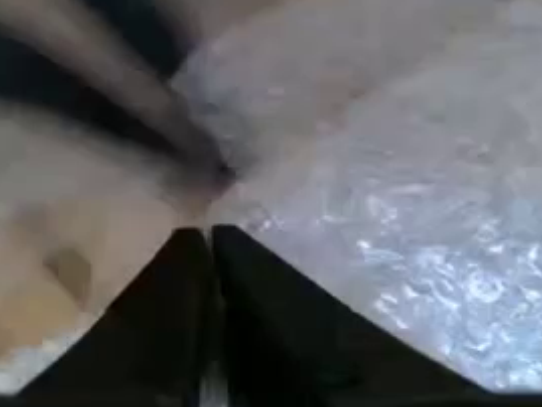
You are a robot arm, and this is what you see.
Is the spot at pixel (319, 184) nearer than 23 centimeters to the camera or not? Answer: yes
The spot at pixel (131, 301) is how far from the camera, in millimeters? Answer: 75
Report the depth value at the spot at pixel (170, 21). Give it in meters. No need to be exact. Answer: 0.12
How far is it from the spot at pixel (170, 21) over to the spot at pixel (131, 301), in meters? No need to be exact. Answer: 0.06
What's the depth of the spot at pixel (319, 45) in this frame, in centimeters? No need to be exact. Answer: 15
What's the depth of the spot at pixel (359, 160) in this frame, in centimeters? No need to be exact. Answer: 14
